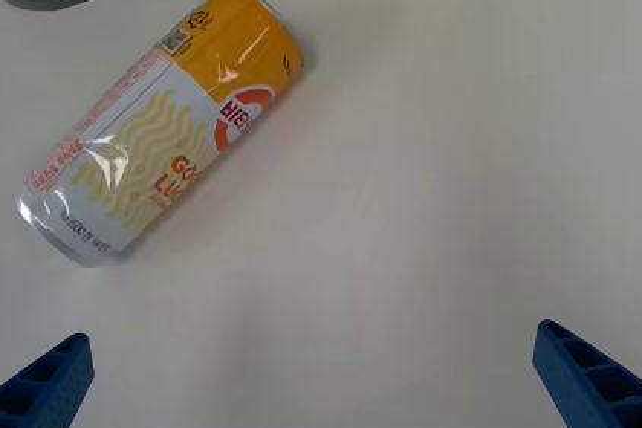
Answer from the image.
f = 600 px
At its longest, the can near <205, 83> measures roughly 0.13 meters.
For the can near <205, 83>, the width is 0.05 meters.
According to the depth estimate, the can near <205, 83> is 0.25 meters from the camera.
